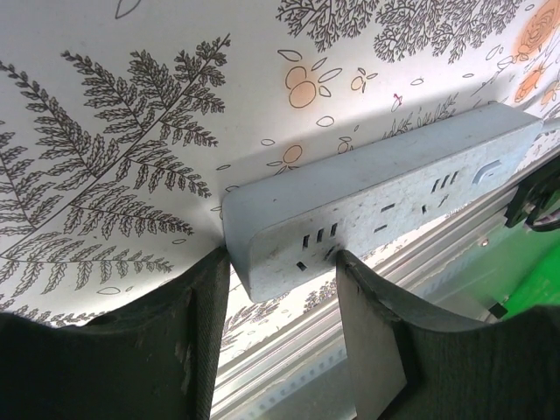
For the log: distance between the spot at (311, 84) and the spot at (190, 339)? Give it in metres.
About 0.089 m.
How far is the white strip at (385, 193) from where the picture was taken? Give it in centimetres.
That's 13.5 cm.
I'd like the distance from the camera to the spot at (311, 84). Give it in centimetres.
11.9 cm from the camera.
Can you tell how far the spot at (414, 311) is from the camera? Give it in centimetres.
It's 7.7 cm away.
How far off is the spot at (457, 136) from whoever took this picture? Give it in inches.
About 6.2 in from the camera.
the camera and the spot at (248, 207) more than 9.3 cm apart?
Yes
